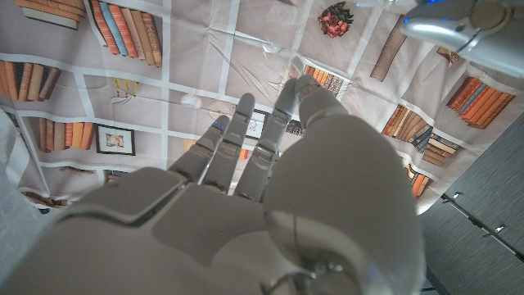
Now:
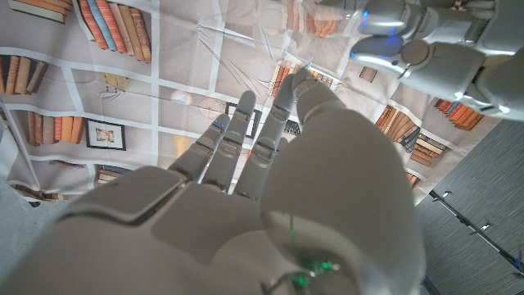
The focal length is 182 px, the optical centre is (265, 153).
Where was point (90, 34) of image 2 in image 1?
[102, 39]
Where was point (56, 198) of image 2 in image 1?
[66, 205]
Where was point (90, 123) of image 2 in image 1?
[100, 128]
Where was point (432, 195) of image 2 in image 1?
[442, 196]
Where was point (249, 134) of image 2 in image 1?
[258, 137]
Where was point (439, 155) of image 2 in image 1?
[452, 155]
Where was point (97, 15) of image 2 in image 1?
[110, 21]
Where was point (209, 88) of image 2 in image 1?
[219, 91]
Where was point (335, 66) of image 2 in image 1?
[345, 66]
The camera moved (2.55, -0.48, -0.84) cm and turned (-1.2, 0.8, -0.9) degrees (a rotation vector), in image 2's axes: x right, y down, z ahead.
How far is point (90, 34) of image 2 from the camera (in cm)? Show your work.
In image 1: (102, 39)
Lens distortion: small, but non-square pixels can throw off triangulation
Depth by eye ≈ 43.3 cm
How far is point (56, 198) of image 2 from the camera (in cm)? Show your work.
In image 1: (66, 205)
Lens distortion: small
With the camera's turn undone = (66, 205) rotated by (1.2, -0.8, 0.9) degrees = (61, 199)
Parallax in x = 61 - 56 = 5 px, too small to triangulate
Depth by eye ≈ 68.4 cm
